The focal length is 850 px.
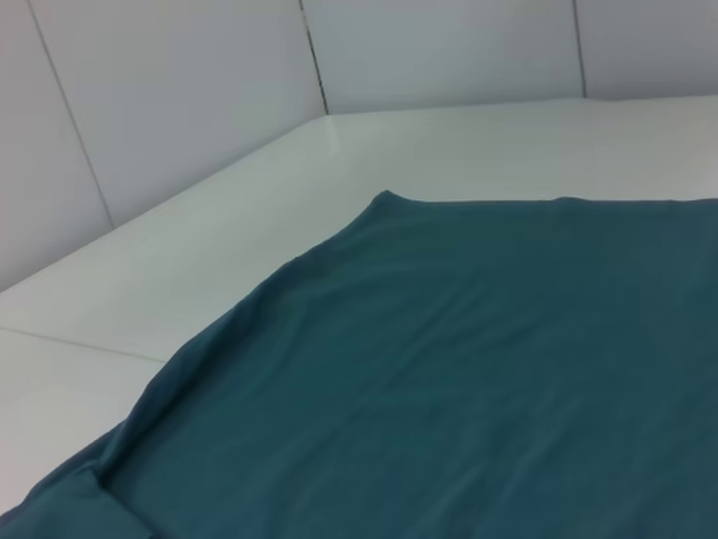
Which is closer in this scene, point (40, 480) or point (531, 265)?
point (40, 480)

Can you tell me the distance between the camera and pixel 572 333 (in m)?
0.527

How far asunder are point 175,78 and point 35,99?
0.184 m

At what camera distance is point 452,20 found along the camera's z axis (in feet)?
3.358

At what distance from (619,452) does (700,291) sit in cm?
16.4

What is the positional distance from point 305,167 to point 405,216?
281 millimetres

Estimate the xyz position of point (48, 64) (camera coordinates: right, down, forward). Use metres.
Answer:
(-0.328, -0.217, 0.899)

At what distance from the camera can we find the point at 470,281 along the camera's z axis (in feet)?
2.043

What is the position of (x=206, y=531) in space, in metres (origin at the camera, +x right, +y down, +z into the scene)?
(-0.078, 0.134, 0.438)

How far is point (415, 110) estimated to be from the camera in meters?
1.109

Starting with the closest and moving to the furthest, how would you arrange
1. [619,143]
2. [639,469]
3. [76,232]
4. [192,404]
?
[639,469]
[192,404]
[619,143]
[76,232]

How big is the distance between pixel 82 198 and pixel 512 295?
55.4 cm

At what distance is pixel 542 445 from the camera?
1.431ft

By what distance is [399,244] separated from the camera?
70.7cm

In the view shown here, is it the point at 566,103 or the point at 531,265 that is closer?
the point at 531,265

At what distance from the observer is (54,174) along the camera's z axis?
91.6 centimetres

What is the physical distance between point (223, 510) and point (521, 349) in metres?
0.201

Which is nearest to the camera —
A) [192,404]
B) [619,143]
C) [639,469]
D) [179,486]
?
[639,469]

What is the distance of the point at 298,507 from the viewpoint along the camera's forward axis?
0.437m

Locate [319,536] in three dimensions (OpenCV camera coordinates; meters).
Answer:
(-0.019, 0.129, 0.414)

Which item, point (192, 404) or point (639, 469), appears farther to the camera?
point (192, 404)

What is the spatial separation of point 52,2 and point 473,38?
47.3 cm

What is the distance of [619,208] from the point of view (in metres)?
0.676
